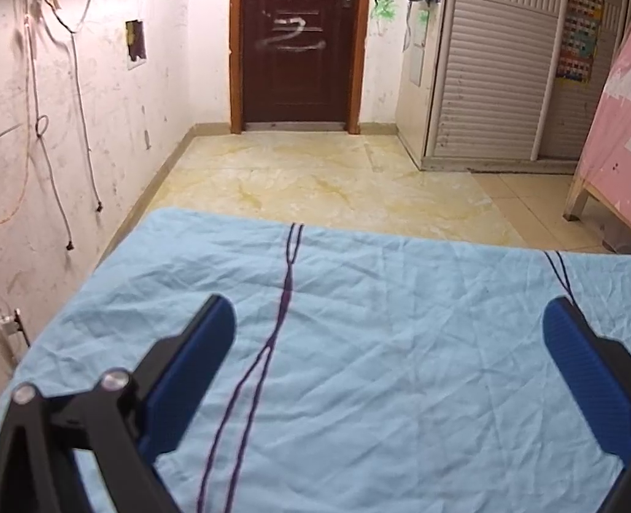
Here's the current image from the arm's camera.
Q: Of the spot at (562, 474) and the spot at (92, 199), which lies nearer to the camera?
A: the spot at (562, 474)
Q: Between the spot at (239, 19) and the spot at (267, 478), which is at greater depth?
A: the spot at (239, 19)
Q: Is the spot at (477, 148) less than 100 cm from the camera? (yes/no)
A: no
